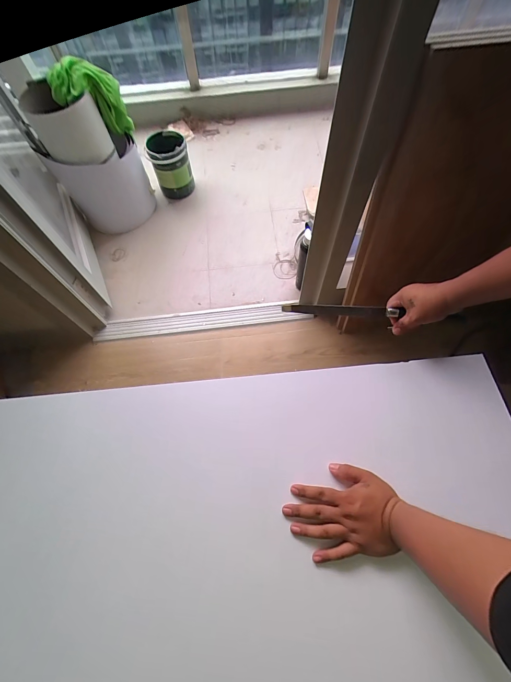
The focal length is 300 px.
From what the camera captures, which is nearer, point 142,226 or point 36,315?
point 36,315

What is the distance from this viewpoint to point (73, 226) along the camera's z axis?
1.191m

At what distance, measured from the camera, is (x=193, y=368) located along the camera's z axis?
1024 mm

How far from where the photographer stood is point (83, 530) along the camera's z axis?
1.790 ft

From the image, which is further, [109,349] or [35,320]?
[109,349]

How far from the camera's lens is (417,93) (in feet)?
1.641

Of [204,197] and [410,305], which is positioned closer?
[410,305]

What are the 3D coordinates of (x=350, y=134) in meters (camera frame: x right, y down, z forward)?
(0.186, -0.406, 0.596)

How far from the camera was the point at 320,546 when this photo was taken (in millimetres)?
450

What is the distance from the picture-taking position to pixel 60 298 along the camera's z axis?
87.6cm

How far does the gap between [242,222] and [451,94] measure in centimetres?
87.6

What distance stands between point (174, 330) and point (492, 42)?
3.218ft

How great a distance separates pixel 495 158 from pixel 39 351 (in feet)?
4.432

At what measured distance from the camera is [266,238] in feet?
4.148

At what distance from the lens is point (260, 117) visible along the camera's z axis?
4.869ft

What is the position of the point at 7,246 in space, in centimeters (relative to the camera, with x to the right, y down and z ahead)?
(-57.2, -21.9, 69.9)

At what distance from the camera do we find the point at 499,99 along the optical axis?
52.2 cm

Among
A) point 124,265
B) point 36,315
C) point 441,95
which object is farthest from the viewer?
point 124,265

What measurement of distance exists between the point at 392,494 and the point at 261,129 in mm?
1562

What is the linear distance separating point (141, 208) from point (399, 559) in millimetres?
1444

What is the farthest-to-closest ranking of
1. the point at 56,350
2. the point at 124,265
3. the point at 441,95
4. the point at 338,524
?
1. the point at 124,265
2. the point at 56,350
3. the point at 441,95
4. the point at 338,524

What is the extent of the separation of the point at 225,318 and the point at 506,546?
909 mm

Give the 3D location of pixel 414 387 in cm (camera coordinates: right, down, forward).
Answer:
(29.0, 8.5, 55.4)
